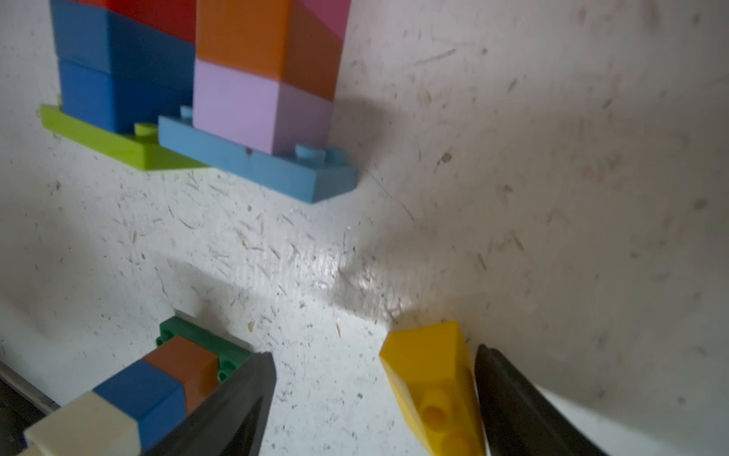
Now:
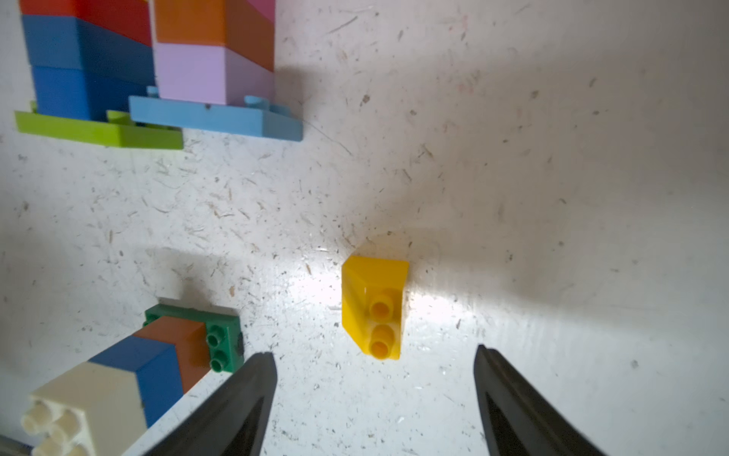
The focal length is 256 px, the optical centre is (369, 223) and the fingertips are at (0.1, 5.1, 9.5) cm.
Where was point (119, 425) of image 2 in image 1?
out of view
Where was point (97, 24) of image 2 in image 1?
[133, 18]
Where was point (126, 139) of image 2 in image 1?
[152, 161]
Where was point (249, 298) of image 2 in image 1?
[268, 338]
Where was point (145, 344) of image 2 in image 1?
[154, 377]
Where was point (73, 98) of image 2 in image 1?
[99, 104]
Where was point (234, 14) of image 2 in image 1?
[298, 38]
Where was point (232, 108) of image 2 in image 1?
[279, 161]
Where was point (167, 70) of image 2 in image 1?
[205, 95]
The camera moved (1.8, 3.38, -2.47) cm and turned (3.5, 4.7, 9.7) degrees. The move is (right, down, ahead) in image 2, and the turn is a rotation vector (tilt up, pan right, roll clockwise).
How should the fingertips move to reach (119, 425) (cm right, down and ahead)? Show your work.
In image 1: out of view, so can't triangulate
Estimated depth ≈ 11.6 cm
Right of the camera ≈ -11.4 cm
Down from the camera ≈ 8.6 cm
Offset = (right, down, depth) − fingertips = (-11.4, 8.6, 11.6) − (0.1, 5.1, 9.5) = (-11.5, 3.5, 2.1) cm
Between the fingers? no
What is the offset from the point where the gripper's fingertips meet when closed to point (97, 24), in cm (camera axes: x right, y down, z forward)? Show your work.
In image 1: (133, 18)
Lens distortion: small
Corrected for the turn = (133, 18) rotated by (-3.5, -4.7, -9.7) degrees = (70, 71)
Disparity in y = 71 − 24 = 47 px
Pixels from centre = 71 − 223 = -152 px
Depth = (focal length × move down − pixels from centre × move ahead) / disparity = (256 × 3.38 − (-152) × (-2.47)) / 47 = (865.28 − 375.44) / 47 = 489.84 / 47 = 10.4 cm
Right of the camera ≈ -11.1 cm
Down from the camera ≈ -7.5 cm
Offset = (right, down, depth) − fingertips = (-11.1, -7.5, 10.4) − (0.1, 5.1, 9.5) = (-11.2, -12.6, 0.9) cm
Between the fingers? no
